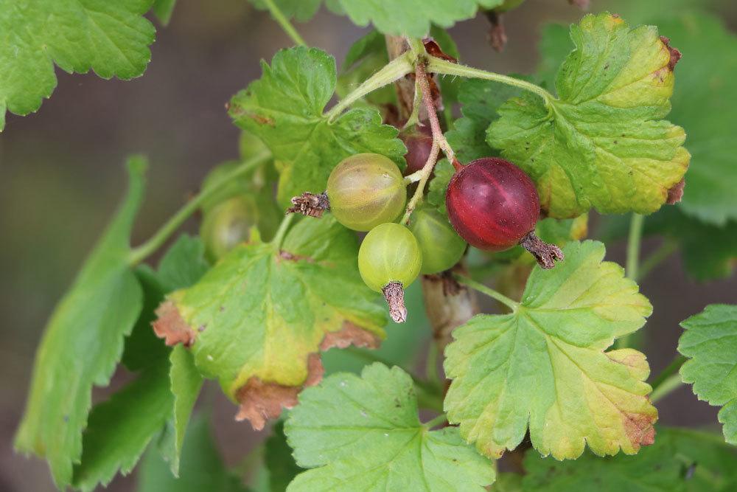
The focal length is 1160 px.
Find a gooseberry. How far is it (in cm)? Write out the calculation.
Pixel: (497, 209)
Opposite edges: (457, 170), (554, 263)
Size in the image = √((554 − 457)² + (263 − 170)²) = 134 px
Actual size ≈ 1.8 cm
Depth = focal length × actual size ÷ size in the image = 1160 × 1.8 ÷ 134 = 15.6 cm
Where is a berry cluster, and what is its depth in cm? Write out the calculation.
Pixel: (428, 230)
Opposite edges: (289, 210), (536, 217)
Size in the image = √((536 − 289)² + (217 − 210)²) = 247 px
Actual size ≈ 3.4 cm
Depth = focal length × actual size ÷ size in the image = 1160 × 3.4 ÷ 247 = 16.0 cm
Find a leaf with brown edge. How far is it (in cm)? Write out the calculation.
Pixel: (275, 315)
Opposite edges: (195, 361), (357, 268)
Size in the image = √((357 − 195)² + (361 − 268)²) = 187 px
Actual size ≈ 2.9 cm
Depth = focal length × actual size ÷ size in the image = 1160 × 2.9 ÷ 187 = 18.0 cm
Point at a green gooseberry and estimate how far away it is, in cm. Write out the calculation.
Pixel: (366, 191)
Opposite edges: (330, 203), (403, 179)
Size in the image = √((403 − 330)² + (203 − 179)²) = 77 px
Actual size ≈ 1.1 cm
Depth = focal length × actual size ÷ size in the image = 1160 × 1.1 ÷ 77 = 16.6 cm
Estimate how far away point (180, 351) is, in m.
0.183
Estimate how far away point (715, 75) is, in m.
0.249
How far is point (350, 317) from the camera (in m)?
0.179
